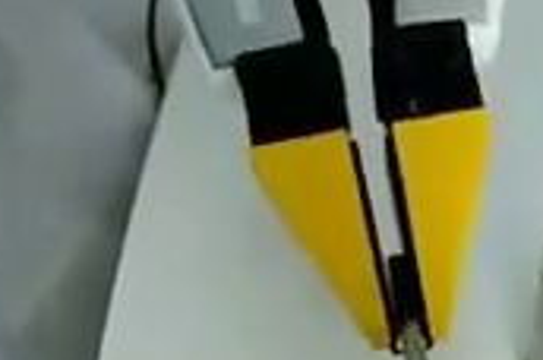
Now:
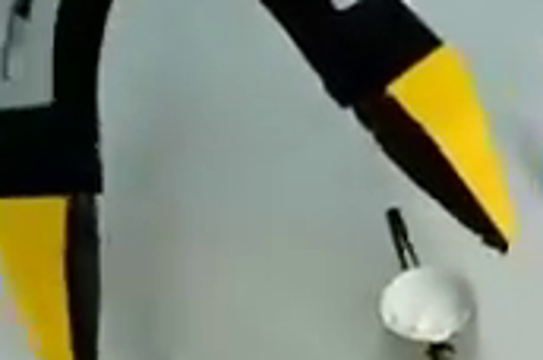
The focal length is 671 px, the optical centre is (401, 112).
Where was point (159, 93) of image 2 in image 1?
hidden
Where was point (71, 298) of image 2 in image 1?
moved
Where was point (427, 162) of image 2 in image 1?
moved
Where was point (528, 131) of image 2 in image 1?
out of view
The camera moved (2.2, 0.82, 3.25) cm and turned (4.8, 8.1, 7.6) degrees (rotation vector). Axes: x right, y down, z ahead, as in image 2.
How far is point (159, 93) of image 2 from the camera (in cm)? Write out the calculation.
Same point in image 1: hidden, so can't triangulate
Depth ≈ 34.3 cm
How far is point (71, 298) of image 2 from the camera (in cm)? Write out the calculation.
Same point in image 1: it moved, so can't triangulate
Depth ≈ 12.1 cm
